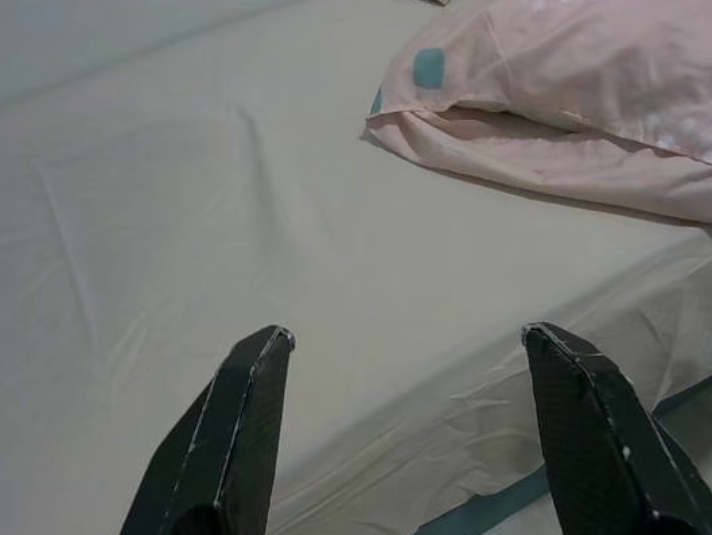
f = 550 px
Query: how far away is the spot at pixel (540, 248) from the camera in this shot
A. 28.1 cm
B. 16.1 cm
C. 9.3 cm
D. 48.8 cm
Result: D
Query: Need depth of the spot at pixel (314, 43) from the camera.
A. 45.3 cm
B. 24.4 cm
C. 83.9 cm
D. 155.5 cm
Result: C
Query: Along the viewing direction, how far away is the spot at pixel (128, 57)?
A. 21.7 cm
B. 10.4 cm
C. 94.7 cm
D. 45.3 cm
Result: C
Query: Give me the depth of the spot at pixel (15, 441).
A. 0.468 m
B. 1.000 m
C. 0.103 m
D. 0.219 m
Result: A
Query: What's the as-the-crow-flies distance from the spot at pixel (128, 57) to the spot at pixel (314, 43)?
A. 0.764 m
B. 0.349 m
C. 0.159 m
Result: B
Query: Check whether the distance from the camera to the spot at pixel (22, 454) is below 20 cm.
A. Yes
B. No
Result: B
